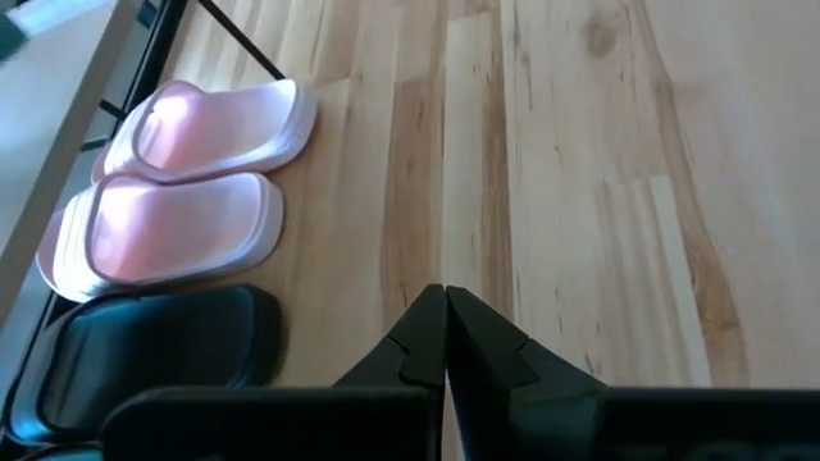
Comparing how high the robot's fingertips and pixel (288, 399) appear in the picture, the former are higher.
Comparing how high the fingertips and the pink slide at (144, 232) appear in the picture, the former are lower.
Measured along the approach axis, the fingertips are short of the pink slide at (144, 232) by 238 millimetres.
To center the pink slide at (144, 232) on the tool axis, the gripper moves 244 millimetres to the left and 64 millimetres down.
